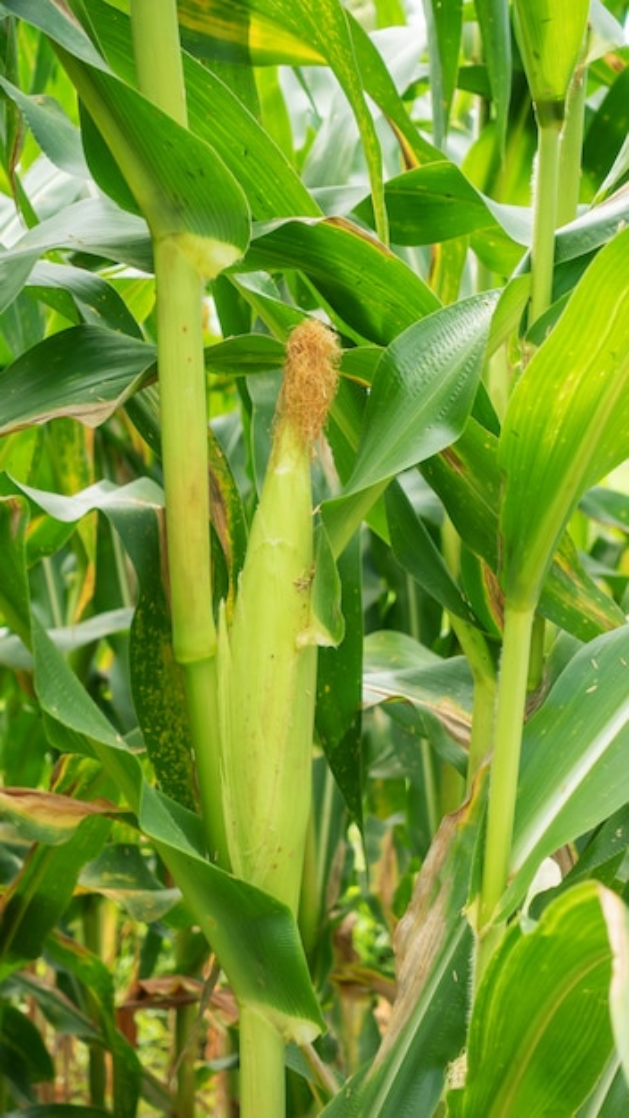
the green corn husk at pixel [277, 643] major axis length: 27 centimetres.
the green corn husk at pixel [277, 643] width: 5 centimetres.
the long green leaf at pixel [542, 1015] breadth: 7 centimetres.
